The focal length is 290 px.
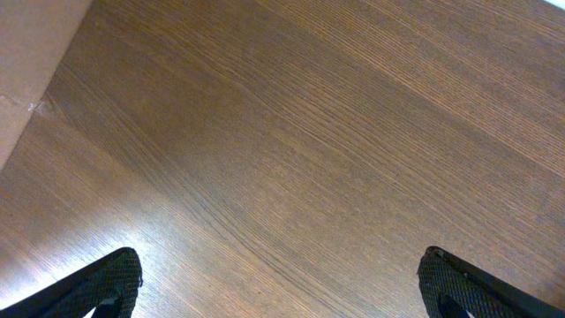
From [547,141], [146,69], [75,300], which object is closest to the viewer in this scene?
[75,300]

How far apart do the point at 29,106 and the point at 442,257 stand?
1.815 ft

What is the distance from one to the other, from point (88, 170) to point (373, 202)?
394mm

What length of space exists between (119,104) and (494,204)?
487 mm

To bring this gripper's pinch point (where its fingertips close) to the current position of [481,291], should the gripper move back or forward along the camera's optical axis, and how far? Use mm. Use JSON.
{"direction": "back", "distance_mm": 28}

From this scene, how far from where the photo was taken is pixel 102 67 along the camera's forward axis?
0.407 meters

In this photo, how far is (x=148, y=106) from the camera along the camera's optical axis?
392 mm

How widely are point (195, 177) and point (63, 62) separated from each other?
0.896ft

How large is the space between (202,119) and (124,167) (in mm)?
133

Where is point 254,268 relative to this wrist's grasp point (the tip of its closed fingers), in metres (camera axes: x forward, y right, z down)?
(0.265, -0.036, 0.103)

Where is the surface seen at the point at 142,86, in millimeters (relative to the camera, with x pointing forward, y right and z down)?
(395, -196, -103)

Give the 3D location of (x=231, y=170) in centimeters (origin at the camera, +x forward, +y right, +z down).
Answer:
(36.8, -6.7, 1.2)

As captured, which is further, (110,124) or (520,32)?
(110,124)

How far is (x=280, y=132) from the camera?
14.04 inches

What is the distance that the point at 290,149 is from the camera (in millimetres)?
354

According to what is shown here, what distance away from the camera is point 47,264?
0.420 metres

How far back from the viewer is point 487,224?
311 mm

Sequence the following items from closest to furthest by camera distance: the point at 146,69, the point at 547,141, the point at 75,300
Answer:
the point at 75,300
the point at 547,141
the point at 146,69

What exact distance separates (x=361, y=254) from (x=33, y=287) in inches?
18.86

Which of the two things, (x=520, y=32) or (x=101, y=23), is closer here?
(x=520, y=32)

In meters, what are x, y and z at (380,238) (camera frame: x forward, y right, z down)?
(0.332, 0.112, 0.091)

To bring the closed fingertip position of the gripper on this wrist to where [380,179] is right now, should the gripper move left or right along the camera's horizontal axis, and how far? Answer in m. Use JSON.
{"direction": "right", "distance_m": 0.112}

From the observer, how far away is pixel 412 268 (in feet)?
1.066

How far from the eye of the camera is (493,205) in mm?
310

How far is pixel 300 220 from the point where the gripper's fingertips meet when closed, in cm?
25.9

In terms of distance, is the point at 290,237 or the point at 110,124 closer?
the point at 290,237

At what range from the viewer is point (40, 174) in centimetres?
42.5
